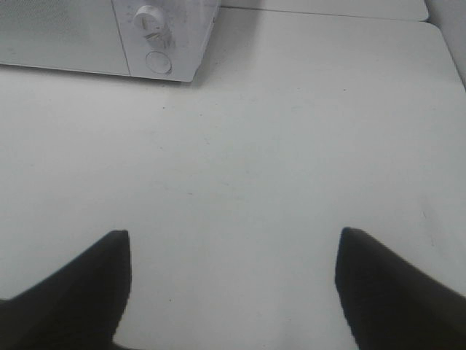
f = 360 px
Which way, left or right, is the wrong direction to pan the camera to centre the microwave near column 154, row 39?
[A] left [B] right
B

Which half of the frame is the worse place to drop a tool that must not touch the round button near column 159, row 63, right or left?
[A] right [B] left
B

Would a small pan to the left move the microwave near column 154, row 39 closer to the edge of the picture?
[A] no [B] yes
A

